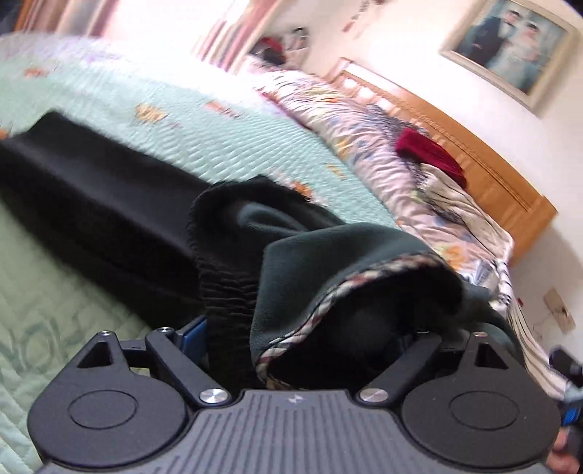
Depth of the wooden headboard near (492, 164) from the viewer? Roughly is fine. Answer in a sentence.
The camera sees the wooden headboard near (492, 164) at a depth of 995 mm.
Along the viewing direction, how far away is the dark red garment near (430, 153)? Roughly is fine. Answer in a sentence.
The dark red garment near (430, 153) appears at a camera distance of 830 mm.
Need depth of the mint quilted bedspread near (219, 146) from the camera. Roughly is fine. Answer in a sentence.
By my estimate, the mint quilted bedspread near (219, 146) is 484 mm from the camera.
Camera-to-spot at (264, 63) range? Roughly is fine. Answer in a sentence.
The distance between the lens and the spot at (264, 63) is 1902 mm.
what depth is the spot at (381, 199) at
Roughly is fine. Answer in a sentence.
The estimated depth of the spot at (381, 199) from the camera is 843 mm.
